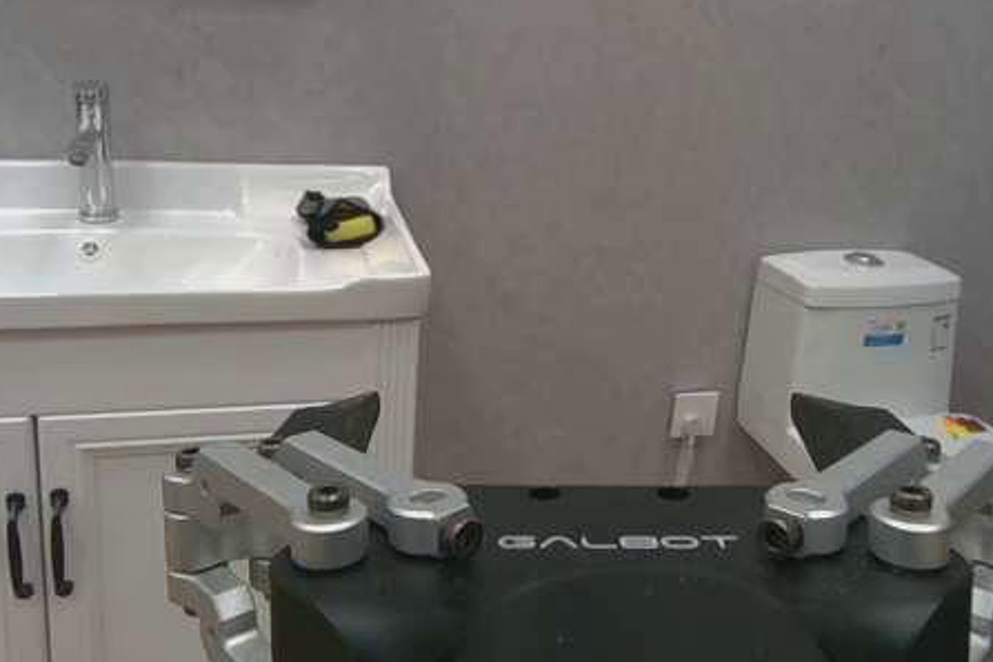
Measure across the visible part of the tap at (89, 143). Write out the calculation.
Real size: about 19.3 cm
Edge pixels: (84, 83), (96, 222)
Size in the image = sqrt((96 - 84)^2 + (222 - 83)^2) = 140 px
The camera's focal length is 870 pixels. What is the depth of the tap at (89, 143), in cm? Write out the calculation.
Distance = focal length * real size / size in the image = 870 * 19.3 / 140 = 119.9 cm
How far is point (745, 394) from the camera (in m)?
1.632
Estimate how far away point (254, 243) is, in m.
1.205
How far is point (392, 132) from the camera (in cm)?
136.2
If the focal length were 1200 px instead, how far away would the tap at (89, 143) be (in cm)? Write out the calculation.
Distance = focal length * real size / size in the image = 1200 * 19.3 / 140 = 165.4 cm
